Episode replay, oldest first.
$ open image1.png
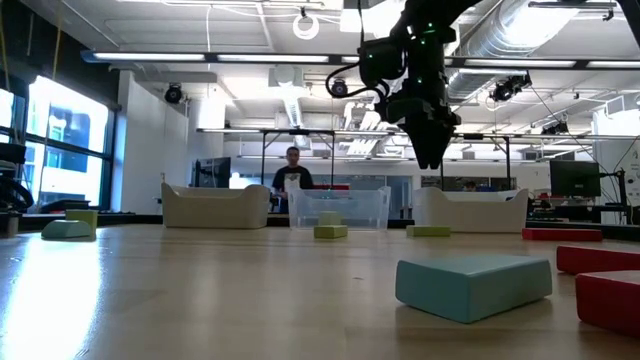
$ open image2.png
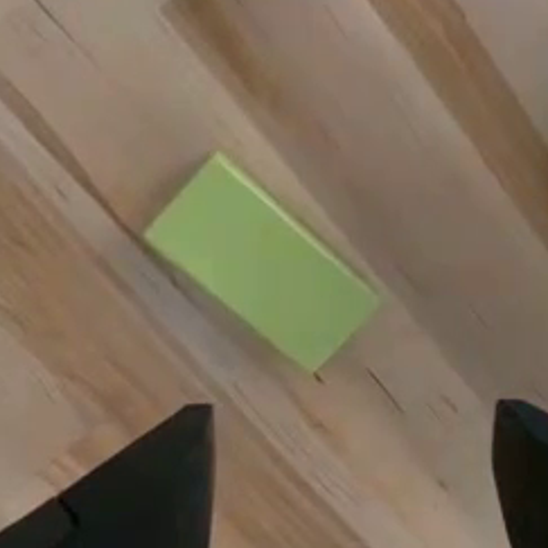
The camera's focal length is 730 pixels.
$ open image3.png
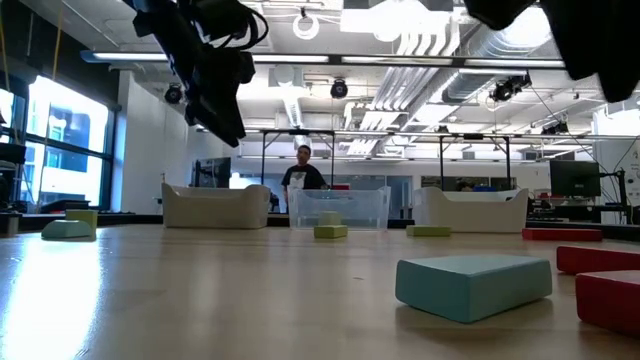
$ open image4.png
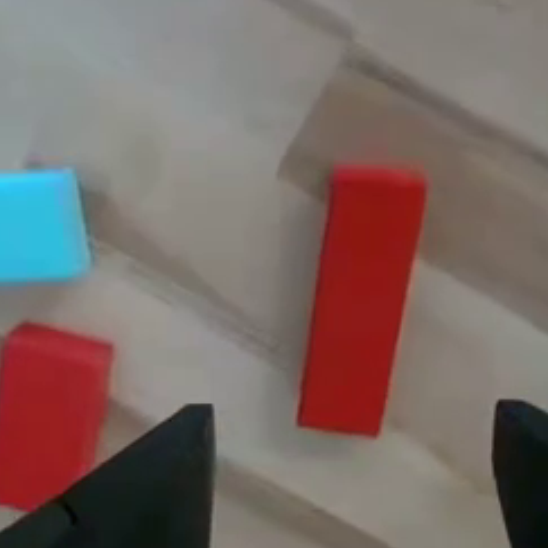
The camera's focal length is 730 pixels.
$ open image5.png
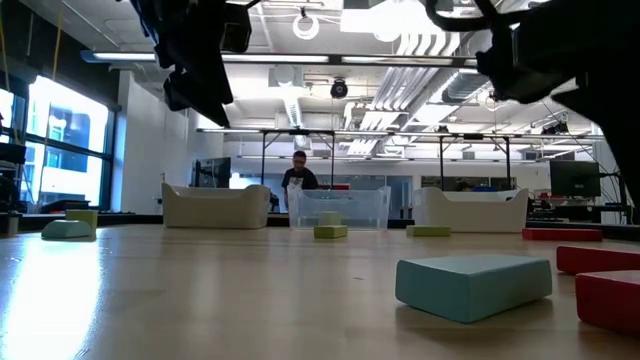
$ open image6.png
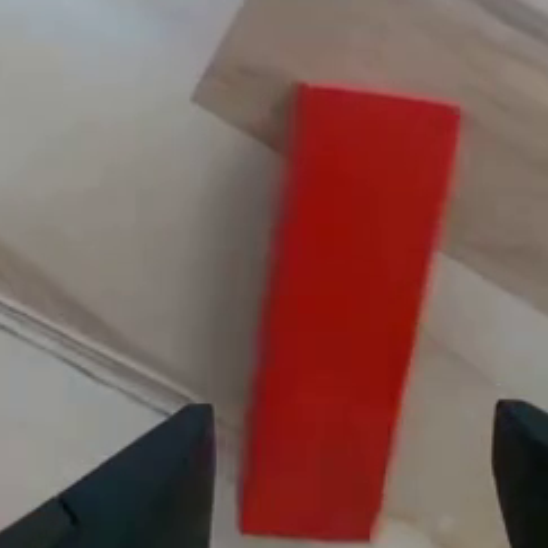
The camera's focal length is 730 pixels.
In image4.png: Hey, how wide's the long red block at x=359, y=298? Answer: 2.5 centimeters.
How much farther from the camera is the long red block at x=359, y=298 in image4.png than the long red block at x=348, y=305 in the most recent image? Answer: 8.6 centimeters.
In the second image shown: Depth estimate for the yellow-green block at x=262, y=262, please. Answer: 19.6 centimeters.
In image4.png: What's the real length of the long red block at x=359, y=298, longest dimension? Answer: 7.9 centimeters.
